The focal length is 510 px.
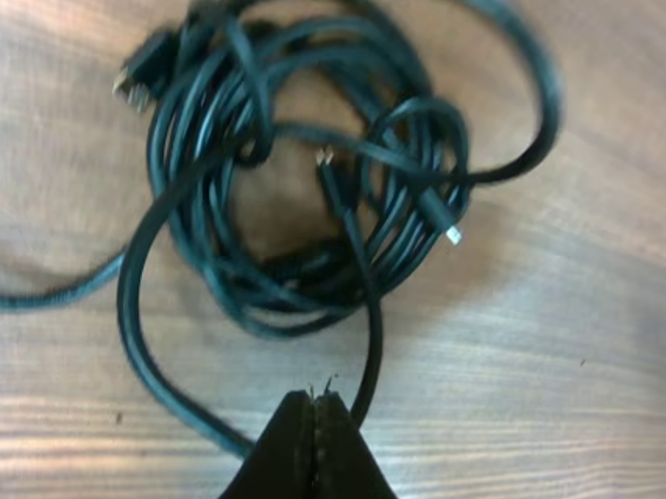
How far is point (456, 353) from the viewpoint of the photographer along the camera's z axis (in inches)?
11.18

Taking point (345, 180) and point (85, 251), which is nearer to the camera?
point (85, 251)

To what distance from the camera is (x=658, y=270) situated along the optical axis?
37.4 centimetres

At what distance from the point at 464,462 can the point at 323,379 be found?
0.133 metres

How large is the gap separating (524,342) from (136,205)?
0.244m

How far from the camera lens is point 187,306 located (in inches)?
7.71

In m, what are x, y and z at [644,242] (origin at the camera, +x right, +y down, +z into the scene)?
(0.216, -0.005, 0.355)

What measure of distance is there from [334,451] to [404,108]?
0.161m

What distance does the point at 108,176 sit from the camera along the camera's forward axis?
6.62 inches

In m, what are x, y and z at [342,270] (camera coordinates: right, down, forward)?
(0.004, 0.009, 0.213)

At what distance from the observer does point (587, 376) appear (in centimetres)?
36.3

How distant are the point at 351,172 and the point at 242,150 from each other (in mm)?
51

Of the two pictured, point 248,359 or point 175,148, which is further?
point 248,359

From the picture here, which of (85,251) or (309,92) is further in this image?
(309,92)

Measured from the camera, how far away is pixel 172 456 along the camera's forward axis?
0.211 m

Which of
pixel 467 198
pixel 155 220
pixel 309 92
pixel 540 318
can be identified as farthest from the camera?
pixel 540 318

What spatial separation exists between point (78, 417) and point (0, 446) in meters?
0.026

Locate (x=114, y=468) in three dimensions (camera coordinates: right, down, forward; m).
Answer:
(-0.087, 0.087, 0.199)

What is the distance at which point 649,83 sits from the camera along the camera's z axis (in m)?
0.308

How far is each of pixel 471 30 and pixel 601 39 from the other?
0.096 m

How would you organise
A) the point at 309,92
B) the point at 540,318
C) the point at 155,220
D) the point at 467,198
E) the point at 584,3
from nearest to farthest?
the point at 155,220 < the point at 309,92 < the point at 467,198 < the point at 584,3 < the point at 540,318

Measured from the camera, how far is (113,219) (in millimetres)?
173

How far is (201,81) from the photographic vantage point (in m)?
0.157
